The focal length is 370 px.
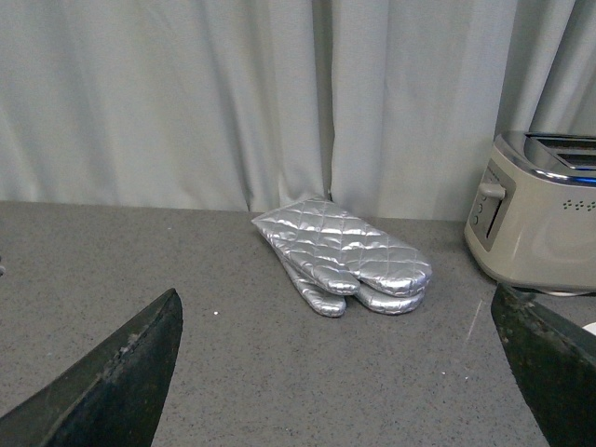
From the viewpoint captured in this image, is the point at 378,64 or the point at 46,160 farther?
the point at 46,160

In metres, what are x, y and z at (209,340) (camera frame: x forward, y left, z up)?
(0.442, 0.104, -0.133)

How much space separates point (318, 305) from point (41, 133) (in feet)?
1.832

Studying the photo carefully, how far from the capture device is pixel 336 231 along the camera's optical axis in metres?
0.591

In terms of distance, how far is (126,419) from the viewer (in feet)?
0.238

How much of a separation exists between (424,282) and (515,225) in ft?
0.461

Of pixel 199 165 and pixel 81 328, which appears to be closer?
pixel 81 328

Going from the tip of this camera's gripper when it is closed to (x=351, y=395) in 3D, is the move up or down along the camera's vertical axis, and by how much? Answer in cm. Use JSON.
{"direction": "down", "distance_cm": 15.4}

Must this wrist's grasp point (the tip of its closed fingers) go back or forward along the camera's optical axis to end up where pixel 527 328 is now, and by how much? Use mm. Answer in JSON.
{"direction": "back", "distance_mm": 18}

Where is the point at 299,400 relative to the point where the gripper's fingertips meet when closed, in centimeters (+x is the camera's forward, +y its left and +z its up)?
(27.6, 0.8, -15.7)

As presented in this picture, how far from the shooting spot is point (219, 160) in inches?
25.47

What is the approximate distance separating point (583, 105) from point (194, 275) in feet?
2.152

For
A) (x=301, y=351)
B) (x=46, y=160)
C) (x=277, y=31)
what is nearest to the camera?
(x=301, y=351)

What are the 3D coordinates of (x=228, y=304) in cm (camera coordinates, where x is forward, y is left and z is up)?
(49.6, 9.2, -10.0)

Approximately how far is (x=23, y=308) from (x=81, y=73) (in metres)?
0.366

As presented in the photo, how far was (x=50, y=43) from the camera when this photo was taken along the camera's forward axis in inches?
22.02

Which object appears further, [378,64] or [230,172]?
[230,172]

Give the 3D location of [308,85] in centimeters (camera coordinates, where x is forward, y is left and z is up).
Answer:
(56.3, -1.7, 21.8)

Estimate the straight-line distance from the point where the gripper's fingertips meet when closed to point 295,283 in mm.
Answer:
420

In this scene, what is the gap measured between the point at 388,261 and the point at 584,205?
9.35 inches

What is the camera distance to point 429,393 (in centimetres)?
38.8

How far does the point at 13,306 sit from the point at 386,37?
2.034 ft

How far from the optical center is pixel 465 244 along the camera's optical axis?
2.069ft

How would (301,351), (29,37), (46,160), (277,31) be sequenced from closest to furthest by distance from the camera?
(301,351)
(277,31)
(29,37)
(46,160)

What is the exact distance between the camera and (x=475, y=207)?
568mm

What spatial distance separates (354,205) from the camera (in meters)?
0.680

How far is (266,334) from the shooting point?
45.2cm
